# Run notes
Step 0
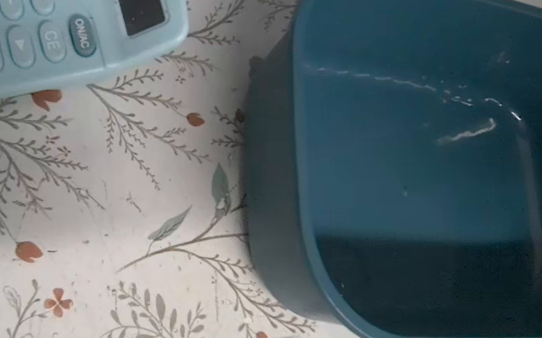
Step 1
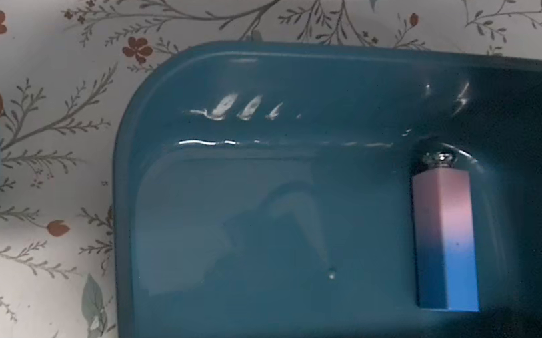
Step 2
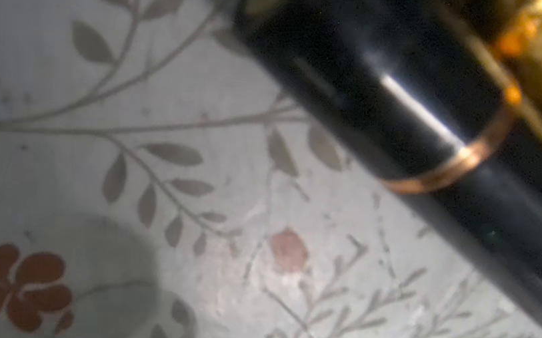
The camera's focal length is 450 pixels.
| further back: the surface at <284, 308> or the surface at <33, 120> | The surface at <284, 308> |
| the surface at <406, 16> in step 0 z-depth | 0.274 m |
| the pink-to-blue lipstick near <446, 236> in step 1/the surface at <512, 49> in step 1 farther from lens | The surface at <512, 49> in step 1 |
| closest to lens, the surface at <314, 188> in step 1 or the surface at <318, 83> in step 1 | The surface at <318, 83> in step 1 |
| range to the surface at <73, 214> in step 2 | 0.066 m |
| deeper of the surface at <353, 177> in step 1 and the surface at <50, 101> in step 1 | The surface at <353, 177> in step 1 |
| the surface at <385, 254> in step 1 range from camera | 0.263 m |
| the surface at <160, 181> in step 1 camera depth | 0.214 m |
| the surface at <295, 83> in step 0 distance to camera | 0.202 m |
